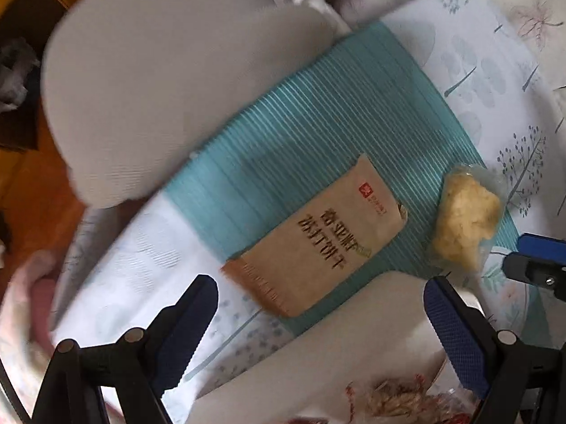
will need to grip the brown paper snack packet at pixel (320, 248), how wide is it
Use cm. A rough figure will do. 6 cm.
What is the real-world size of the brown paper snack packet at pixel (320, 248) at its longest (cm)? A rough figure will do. 12 cm.
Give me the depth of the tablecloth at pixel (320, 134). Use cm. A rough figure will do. 18 cm.
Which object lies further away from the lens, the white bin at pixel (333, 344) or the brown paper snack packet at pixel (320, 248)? The brown paper snack packet.
